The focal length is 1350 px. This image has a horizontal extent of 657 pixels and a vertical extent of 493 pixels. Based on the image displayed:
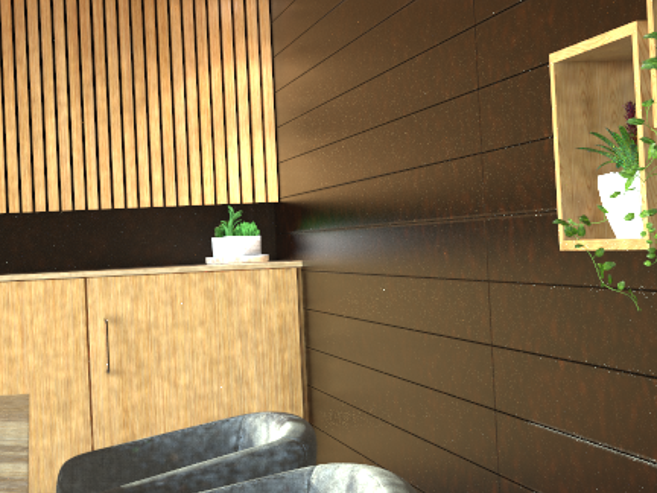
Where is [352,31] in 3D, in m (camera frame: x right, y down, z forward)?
(0.11, -1.02, 6.40)

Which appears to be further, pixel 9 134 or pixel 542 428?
pixel 9 134

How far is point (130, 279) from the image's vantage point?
25.0 feet

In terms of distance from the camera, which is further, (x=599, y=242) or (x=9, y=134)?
(x=9, y=134)

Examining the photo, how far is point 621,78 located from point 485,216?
1381 mm

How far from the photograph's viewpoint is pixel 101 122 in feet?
26.8

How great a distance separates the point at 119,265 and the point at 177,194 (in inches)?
22.8

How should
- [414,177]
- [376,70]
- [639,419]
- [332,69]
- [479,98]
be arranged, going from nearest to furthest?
[639,419], [479,98], [414,177], [376,70], [332,69]

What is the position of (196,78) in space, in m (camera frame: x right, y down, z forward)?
(-0.84, -1.07, 8.50)

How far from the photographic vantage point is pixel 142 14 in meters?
8.43

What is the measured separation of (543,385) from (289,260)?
4.01 metres

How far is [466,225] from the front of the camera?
491cm

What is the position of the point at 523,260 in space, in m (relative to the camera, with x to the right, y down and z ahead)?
(0.61, 0.04, 4.36)

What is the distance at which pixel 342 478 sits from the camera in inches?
105

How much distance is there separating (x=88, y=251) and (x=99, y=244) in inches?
3.2

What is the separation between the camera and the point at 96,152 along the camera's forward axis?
27.4ft

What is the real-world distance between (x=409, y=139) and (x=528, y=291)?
1367 mm

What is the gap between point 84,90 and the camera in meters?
8.15

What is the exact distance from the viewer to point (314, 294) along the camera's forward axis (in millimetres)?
7534

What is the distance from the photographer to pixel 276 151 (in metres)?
8.45

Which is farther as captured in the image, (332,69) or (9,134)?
(9,134)

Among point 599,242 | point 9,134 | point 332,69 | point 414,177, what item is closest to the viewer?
point 599,242

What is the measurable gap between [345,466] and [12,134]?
5812mm
